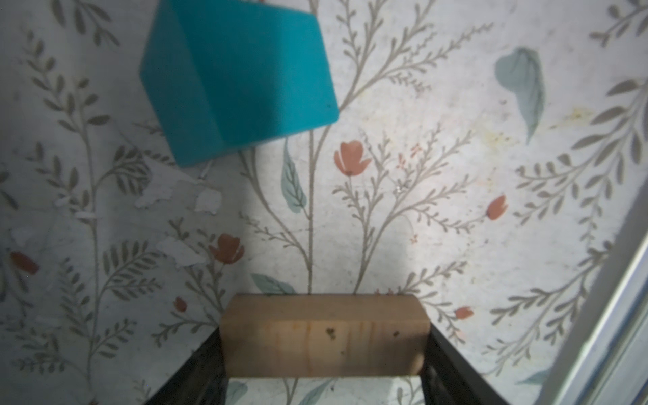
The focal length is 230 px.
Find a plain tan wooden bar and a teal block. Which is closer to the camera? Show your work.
Plain tan wooden bar: pixel (293, 336), depth ≈ 8.3 cm
Teal block: pixel (235, 73), depth ≈ 5.0 cm
Comparison: 5.0 < 8.3
Closer to the camera: teal block
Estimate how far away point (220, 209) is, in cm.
8.4
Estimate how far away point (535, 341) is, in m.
0.102
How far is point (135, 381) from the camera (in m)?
0.105
